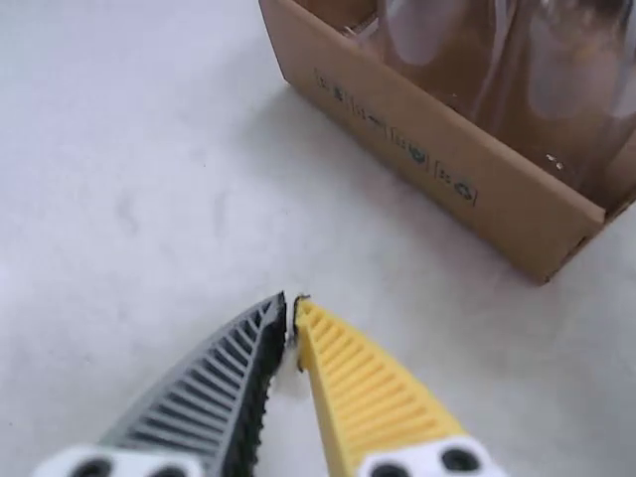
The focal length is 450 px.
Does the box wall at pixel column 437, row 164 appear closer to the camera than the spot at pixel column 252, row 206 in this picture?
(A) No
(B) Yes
(B) Yes
